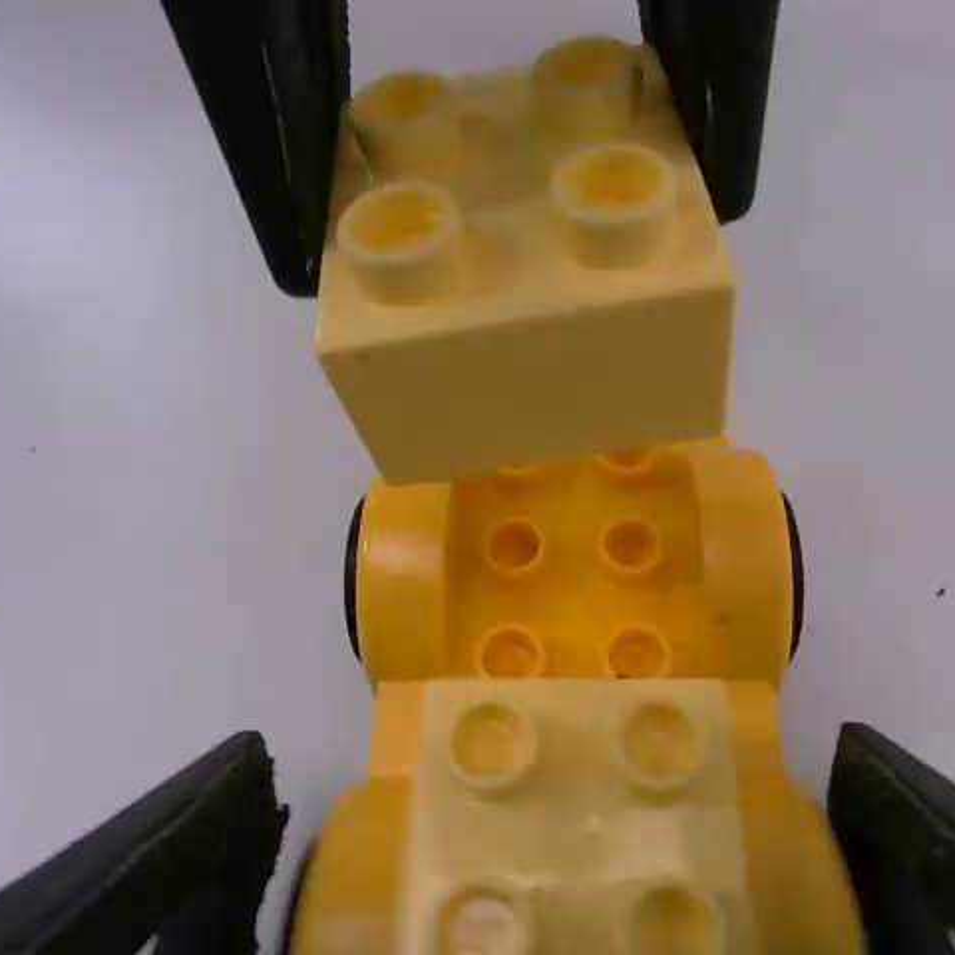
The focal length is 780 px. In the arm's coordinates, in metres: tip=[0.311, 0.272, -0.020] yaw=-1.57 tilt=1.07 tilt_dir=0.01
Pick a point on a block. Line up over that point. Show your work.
Block: at (530, 289)
Going straight down, the gripper lands at: (553, 772)
Offset right in the picture ≈ -0.001 m
Offset up in the picture ≈ 0.021 m
Picture right, in the arm's axes = (cos(yaw), sin(yaw)) = (cos(-1.57), sin(-1.57)) = (0.001, -1.000)
Picture up, in the arm's axes = (-sin(yaw), cos(yaw)) = (1.000, 0.001)
Move = offset right · picture right + offset up · picture up = -0.001 · (0.001, -1.000) + 0.021 · (1.000, 0.001) = (0.021, 0.001) m
New position = tip + move = (0.311, 0.272) + (0.021, 0.001) = (0.332, 0.273) m
Length of the move = √(0.021² + 0.001²) = 0.021 m
Lined up before moving (within 0.02 m)? 0.021 ≥ 0.02, so no
